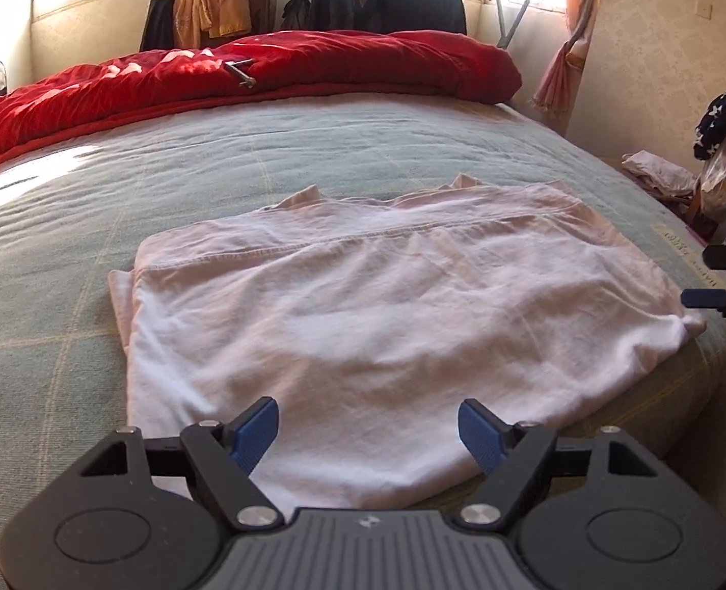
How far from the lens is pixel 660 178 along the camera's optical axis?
3.222 ft

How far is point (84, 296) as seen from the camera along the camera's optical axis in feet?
0.761

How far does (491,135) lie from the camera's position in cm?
64.6

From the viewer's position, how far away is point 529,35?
72.91 inches

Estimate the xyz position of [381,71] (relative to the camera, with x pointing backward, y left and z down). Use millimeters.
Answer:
(-794, -42, -536)

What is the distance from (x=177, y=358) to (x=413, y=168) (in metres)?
0.355

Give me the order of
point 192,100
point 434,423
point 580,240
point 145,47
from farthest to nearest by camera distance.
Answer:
1. point 145,47
2. point 192,100
3. point 580,240
4. point 434,423

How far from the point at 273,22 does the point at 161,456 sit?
85.18 inches

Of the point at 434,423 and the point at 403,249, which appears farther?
the point at 403,249

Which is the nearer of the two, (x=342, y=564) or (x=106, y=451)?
(x=342, y=564)

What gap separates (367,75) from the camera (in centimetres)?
79.4

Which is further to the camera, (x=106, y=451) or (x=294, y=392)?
(x=294, y=392)

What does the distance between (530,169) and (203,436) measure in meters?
0.561

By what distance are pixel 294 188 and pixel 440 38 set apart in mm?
931

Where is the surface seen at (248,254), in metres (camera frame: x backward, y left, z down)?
(-0.266, 0.083, -0.030)

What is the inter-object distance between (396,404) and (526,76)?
2.579 metres

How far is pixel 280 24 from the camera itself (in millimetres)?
1650

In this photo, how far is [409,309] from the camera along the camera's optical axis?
24.2 centimetres

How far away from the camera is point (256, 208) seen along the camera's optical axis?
33.9 cm

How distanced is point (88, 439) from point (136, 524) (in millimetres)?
153

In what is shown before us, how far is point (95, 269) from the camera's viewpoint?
0.842ft

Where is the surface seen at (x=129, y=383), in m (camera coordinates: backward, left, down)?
(-0.160, 0.117, 0.043)

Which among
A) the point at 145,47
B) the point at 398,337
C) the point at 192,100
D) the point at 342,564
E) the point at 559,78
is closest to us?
the point at 342,564
